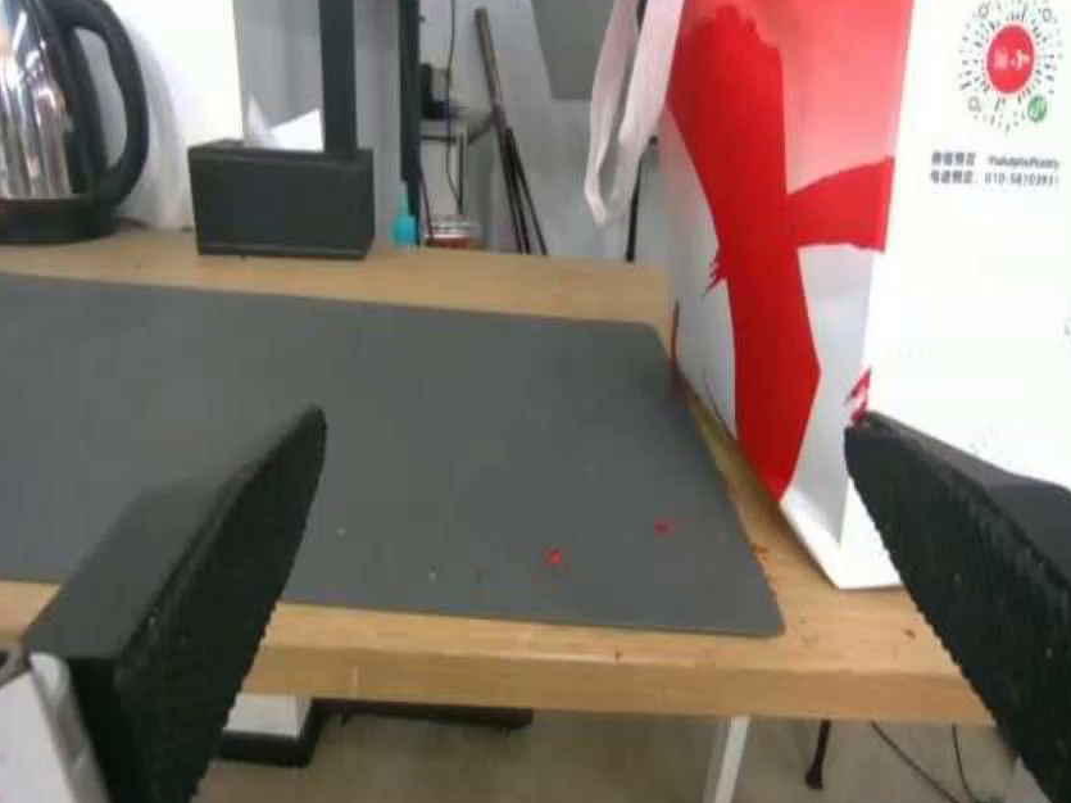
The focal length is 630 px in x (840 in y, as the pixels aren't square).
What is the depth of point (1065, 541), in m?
0.08
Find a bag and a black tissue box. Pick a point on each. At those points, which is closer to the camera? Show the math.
Bag: at (811, 94), depth ≈ 29.0 cm
Black tissue box: at (263, 203), depth ≈ 76.2 cm
Depths: 29.0 < 76.2
Closer to the camera: bag
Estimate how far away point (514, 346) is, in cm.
57.9
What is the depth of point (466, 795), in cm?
120.3
